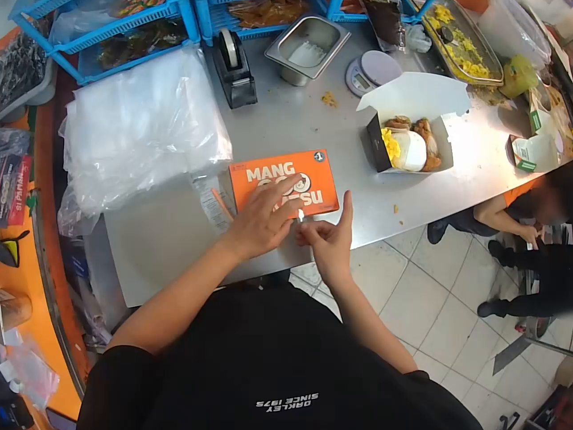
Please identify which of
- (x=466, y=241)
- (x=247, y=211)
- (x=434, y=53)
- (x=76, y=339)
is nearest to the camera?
(x=247, y=211)

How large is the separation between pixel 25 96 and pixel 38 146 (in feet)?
0.472

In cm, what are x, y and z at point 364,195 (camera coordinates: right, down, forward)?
(17.1, -4.4, 58.1)

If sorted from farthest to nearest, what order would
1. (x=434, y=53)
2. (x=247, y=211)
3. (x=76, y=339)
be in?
1. (x=434, y=53)
2. (x=76, y=339)
3. (x=247, y=211)

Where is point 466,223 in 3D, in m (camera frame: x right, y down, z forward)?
(0.882, 0.031, 1.123)

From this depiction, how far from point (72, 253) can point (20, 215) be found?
1.714 feet

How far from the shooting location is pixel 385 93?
460 millimetres

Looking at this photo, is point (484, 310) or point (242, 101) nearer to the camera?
point (242, 101)

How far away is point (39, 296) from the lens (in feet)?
1.434

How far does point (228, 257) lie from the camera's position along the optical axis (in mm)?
405

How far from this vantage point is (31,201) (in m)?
0.455

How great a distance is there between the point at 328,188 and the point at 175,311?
317 mm

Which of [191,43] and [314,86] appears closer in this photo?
[191,43]

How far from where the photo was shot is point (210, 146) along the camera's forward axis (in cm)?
46.3

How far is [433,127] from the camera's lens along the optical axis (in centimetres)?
57.0

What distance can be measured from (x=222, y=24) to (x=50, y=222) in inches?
26.32

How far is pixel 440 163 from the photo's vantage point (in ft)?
1.724

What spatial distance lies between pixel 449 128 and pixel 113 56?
86.0 cm

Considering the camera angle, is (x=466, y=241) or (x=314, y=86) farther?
(x=466, y=241)

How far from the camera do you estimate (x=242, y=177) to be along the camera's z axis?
18.13 inches

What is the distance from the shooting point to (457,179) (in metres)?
0.583

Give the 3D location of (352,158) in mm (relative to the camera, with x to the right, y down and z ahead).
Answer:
(146, -122, 580)

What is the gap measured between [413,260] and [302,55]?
1295 mm
